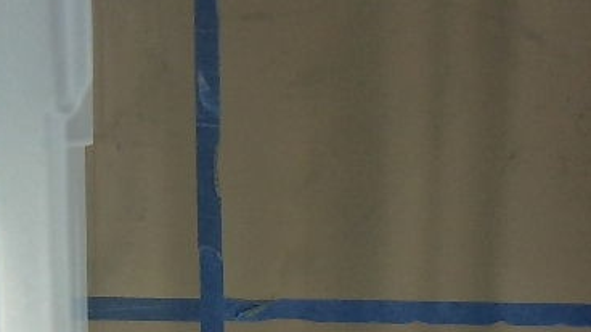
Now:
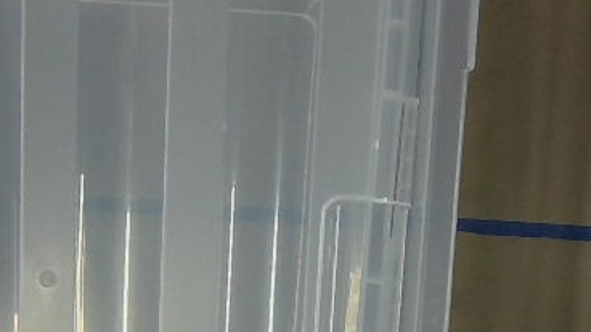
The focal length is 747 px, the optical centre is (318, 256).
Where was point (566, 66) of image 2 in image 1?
[439, 62]
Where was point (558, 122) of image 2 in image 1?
[432, 149]
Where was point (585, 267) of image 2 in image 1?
out of view
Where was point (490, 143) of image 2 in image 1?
[331, 186]
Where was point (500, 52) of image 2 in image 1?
[336, 44]
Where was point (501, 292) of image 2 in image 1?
out of view
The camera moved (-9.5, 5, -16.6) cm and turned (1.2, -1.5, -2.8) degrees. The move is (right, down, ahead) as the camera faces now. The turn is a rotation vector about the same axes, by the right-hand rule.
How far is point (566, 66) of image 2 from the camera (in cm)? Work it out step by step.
Match in image 1: (439, 62)
Lens distortion: small
Corrected for the turn = (439, 62) rotated by (-1.2, 1.5, 2.8) degrees = (467, 84)
Shift in x = 467 - 566 = -99 px
Pixels from centre = 467 - 318 = 149 px
Depth = (focal length × move right - pixels from centre × move ahead) / shift = (747 × (-9.5) - 149 × (-16.6)) / (-99) = (-7096.5 - (-2473.4)) / (-99) = -4623.1 / (-99) = 46.7 cm
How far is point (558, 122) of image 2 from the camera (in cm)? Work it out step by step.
Match in image 1: (432, 149)
Lens distortion: small
Corrected for the turn = (432, 149) rotated by (-1.2, 1.5, 2.8) degrees = (456, 171)
Shift in x = 456 - 558 = -102 px
Pixels from centre = 456 - 318 = 138 px
Depth = (focal length × move right - pixels from centre × move ahead) / shift = (747 × (-9.5) - 138 × (-16.6)) / (-102) = (-7096.5 - (-2290.8)) / (-102) = -4805.7 / (-102) = 47.1 cm
